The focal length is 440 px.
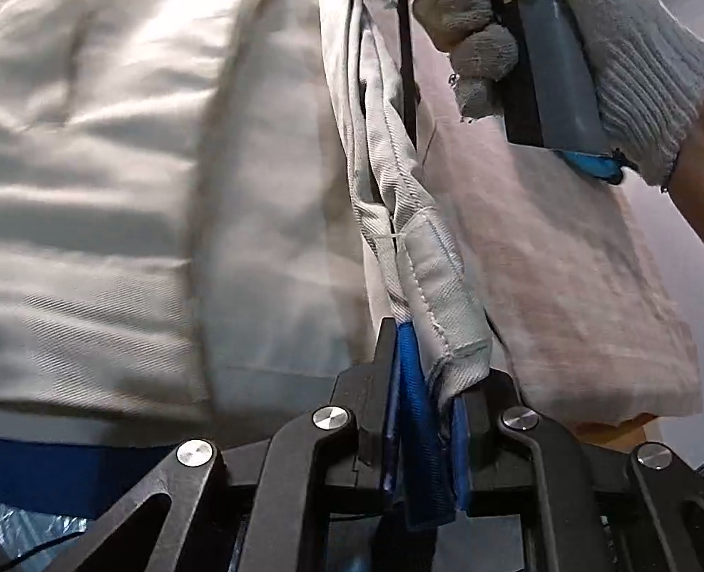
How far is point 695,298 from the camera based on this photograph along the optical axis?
927 mm

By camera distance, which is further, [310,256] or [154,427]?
[310,256]

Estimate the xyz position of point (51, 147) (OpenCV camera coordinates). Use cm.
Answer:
(-11.6, -4.6, 13.1)

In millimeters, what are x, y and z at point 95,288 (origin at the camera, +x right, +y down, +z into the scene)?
(-79, 3, 118)

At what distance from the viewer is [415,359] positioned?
108 millimetres

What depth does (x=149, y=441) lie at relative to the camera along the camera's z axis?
0.118 meters

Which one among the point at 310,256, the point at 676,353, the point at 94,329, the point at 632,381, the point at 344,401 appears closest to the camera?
the point at 344,401

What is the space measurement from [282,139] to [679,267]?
121.9 centimetres

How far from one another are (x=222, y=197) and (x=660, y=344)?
1.690 ft

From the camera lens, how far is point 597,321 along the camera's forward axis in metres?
0.348

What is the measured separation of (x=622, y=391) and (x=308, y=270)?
29.8cm

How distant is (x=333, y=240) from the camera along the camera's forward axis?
211 mm

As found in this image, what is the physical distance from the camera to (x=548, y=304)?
0.985 ft

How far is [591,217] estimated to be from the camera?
48.3 cm

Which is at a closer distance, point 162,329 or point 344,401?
point 344,401

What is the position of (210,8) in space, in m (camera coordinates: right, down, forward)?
(-0.088, -0.151, 0.203)

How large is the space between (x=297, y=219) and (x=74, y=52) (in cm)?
13.6

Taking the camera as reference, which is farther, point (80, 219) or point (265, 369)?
point (265, 369)

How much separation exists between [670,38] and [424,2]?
3.81 inches

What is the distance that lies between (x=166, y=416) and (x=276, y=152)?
0.145m

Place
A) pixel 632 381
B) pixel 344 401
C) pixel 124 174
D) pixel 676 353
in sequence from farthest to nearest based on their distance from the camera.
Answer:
pixel 676 353 → pixel 632 381 → pixel 124 174 → pixel 344 401

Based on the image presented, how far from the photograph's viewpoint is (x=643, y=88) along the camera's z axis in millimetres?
112

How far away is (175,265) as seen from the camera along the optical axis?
138mm
